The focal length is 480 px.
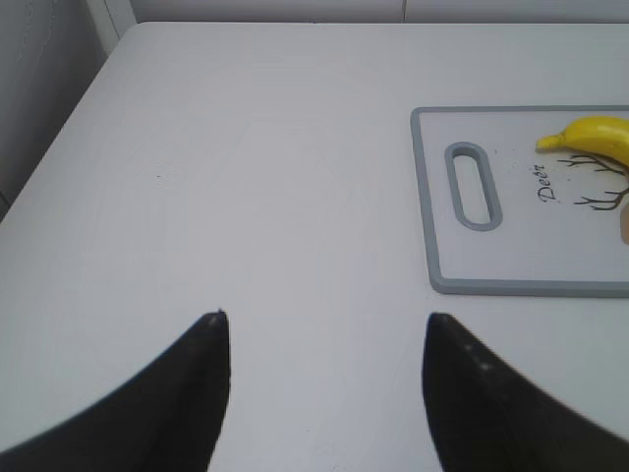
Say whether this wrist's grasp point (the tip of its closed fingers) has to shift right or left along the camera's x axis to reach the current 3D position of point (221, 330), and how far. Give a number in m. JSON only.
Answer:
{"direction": "left", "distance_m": 0.023}

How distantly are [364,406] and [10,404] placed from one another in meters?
0.240

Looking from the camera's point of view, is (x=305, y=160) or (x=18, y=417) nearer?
(x=18, y=417)

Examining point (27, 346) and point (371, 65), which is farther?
point (371, 65)

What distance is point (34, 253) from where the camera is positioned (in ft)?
1.370

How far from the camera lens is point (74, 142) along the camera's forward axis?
51.4 centimetres

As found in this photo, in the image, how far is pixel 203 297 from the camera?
38.1 centimetres

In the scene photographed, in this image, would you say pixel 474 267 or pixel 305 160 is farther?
pixel 305 160

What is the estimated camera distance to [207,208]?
443 millimetres

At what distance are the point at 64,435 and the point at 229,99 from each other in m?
0.517

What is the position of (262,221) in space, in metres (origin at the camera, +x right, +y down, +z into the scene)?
(-0.049, 0.000, 0.431)

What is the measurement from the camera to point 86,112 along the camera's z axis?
1.797ft

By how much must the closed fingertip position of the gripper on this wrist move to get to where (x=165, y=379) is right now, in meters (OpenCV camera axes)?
(-0.029, -0.005, -0.035)

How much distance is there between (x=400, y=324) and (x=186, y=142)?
29.5 cm

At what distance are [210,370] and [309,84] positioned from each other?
50.3 centimetres

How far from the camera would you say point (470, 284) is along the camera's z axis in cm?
37.3

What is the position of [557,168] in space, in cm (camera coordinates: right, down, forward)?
(22.3, -5.0, 45.2)

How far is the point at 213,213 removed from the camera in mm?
439

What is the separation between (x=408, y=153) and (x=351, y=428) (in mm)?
270

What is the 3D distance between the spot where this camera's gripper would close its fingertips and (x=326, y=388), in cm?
22.6

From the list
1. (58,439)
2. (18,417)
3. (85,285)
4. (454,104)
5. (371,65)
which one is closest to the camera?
(58,439)

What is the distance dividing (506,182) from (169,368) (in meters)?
0.412

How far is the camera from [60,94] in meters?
0.611

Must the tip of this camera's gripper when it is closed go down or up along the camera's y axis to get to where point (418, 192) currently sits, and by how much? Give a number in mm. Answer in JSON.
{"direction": "up", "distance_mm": 60}

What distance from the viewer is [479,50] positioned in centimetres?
59.1

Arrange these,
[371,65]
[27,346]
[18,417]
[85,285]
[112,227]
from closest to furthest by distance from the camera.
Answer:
[18,417], [27,346], [85,285], [112,227], [371,65]

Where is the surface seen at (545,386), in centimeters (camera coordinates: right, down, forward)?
(15.4, 11.1, 32.8)
